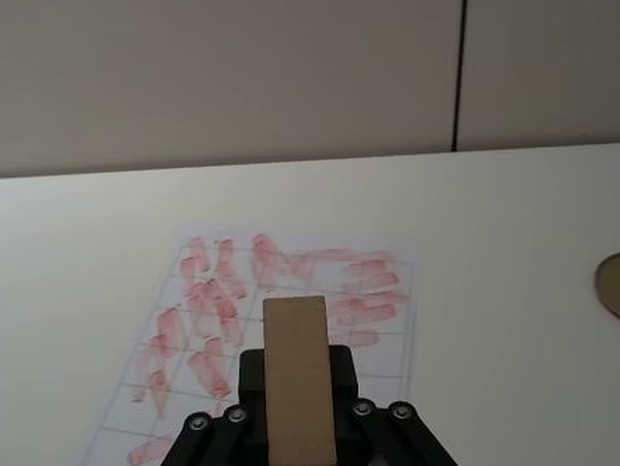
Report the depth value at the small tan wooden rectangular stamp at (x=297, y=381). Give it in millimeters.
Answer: 152 mm
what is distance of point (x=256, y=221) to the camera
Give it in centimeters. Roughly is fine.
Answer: 47 cm
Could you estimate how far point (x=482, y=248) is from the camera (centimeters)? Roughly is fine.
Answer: 43 cm
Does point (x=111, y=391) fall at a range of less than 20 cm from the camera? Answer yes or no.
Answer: no
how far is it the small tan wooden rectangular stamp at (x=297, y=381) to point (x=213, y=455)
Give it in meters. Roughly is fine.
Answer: 0.03 m
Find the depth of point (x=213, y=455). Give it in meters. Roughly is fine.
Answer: 0.14 m
